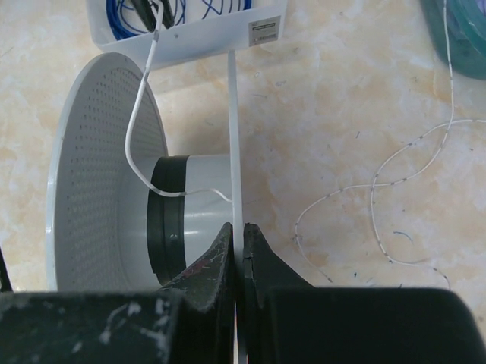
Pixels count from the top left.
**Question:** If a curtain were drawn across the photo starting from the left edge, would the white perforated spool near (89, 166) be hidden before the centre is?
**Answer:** yes

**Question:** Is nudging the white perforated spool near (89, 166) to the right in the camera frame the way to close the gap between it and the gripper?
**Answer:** yes

